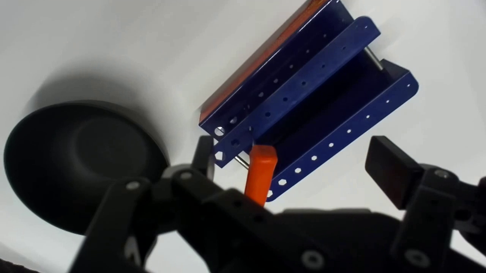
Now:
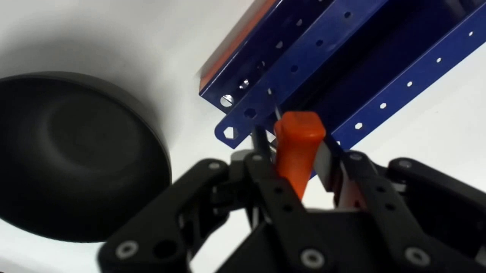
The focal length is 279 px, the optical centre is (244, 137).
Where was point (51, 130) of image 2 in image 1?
[78, 143]
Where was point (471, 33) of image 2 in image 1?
[387, 101]
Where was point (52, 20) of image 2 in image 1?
[92, 61]
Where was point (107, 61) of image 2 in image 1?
[130, 94]
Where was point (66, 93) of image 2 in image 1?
[95, 116]
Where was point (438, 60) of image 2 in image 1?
[367, 116]
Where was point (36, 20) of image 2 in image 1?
[80, 60]
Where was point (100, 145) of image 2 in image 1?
[116, 158]
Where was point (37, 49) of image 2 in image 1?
[77, 81]
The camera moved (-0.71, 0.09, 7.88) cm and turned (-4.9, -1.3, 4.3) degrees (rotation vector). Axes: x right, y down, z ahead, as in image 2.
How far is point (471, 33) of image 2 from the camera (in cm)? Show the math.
Same point in image 1: (387, 101)
Lens distortion: small
Corrected for the turn = (387, 101) rotated by (4.9, 1.3, -4.3) degrees = (393, 65)
Disparity in x = 393 - 471 = -78 px
Pixels from centre = 393 - 244 = 149 px
Depth = (focal length * move right - pixels from centre * move ahead) / disparity = (279 * (-0.71) - 149 * 7.88) / (-78) = (-198.09 - 1174.12) / (-78) = -1372.21 / (-78) = 17.6 cm
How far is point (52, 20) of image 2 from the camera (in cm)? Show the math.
Same point in image 1: (92, 61)
Lens distortion: small
Corrected for the turn = (92, 61) rotated by (4.9, 1.3, -4.3) degrees = (90, 48)
Disparity in x = 90 - 52 = 38 px
Pixels from centre = 90 - 244 = -154 px
Depth = (focal length * move right - pixels from centre * move ahead) / disparity = (279 * (-0.71) - (-154) * 7.88) / 38 = (-198.09 - (-1213.52)) / 38 = 1015.43 / 38 = 26.7 cm
